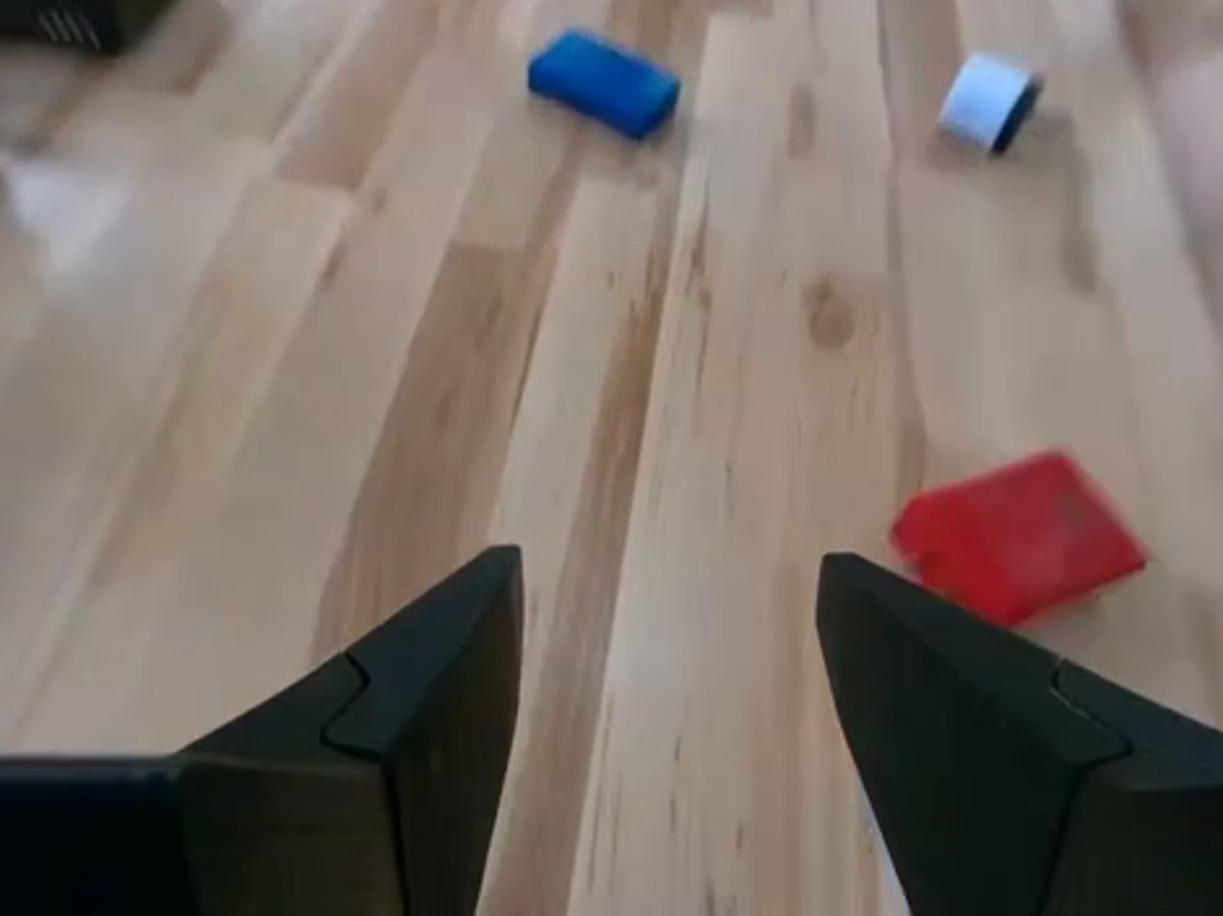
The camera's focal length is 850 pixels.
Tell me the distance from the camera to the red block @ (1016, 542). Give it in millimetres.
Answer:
Roughly 246 millimetres from the viewpoint.
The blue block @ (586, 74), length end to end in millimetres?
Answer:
It's 66 millimetres long.
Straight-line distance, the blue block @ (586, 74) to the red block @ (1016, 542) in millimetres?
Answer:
Around 264 millimetres.
